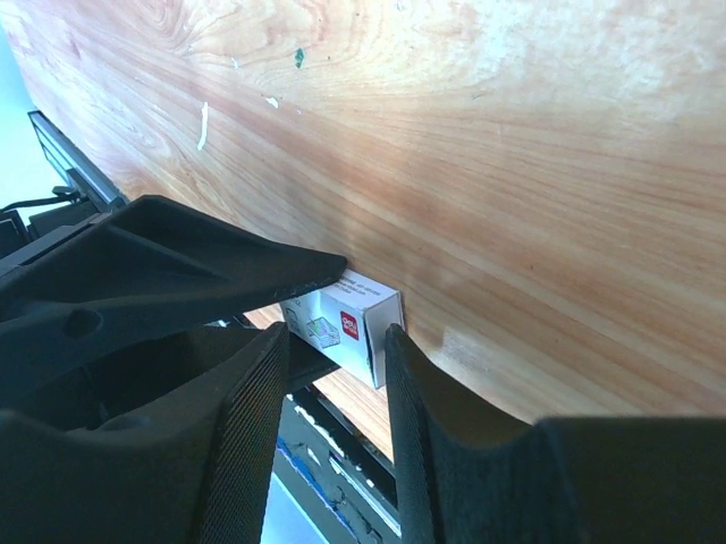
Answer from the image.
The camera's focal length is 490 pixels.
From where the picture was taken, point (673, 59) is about 2.9 inches away.
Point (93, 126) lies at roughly 15.8 inches from the camera.
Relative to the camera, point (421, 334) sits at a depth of 6.1 inches.
